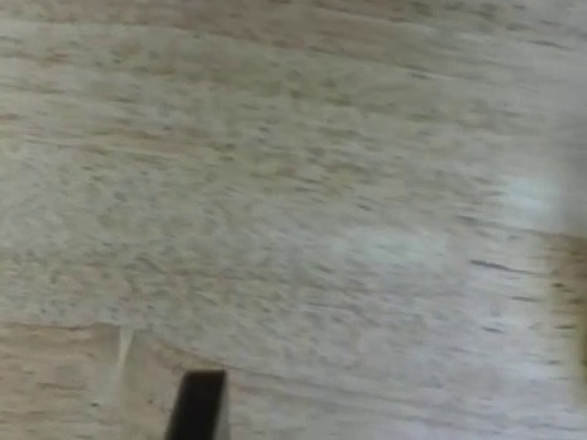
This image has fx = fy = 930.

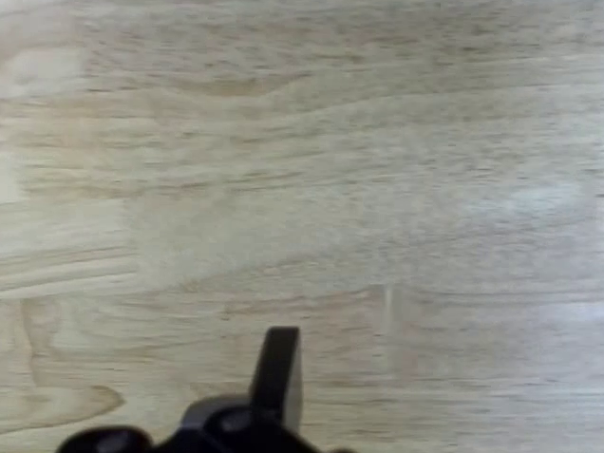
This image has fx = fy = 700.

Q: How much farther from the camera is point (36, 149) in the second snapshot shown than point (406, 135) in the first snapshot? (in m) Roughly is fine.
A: 0.09 m
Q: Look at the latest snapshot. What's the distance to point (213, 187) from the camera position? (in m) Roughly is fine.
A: roughly 0.35 m
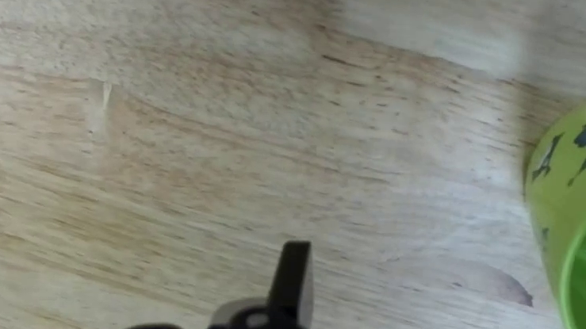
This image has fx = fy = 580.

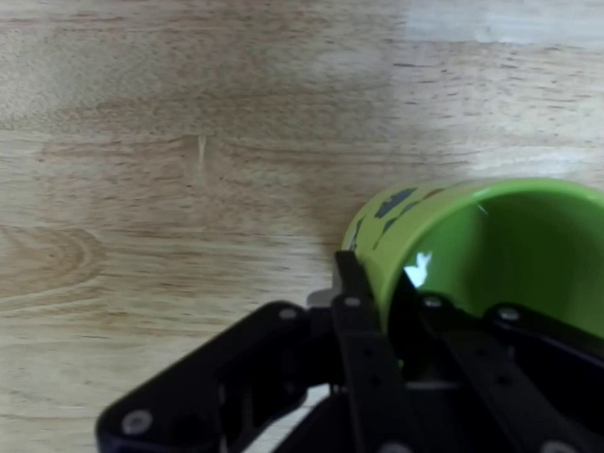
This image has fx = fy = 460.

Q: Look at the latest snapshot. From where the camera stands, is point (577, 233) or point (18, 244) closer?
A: point (577, 233)
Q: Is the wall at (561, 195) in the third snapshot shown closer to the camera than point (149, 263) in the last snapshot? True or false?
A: true
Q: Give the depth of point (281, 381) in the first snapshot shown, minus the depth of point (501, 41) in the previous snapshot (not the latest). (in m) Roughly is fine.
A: 0.04 m
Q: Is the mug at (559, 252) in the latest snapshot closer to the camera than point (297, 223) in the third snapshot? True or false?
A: true
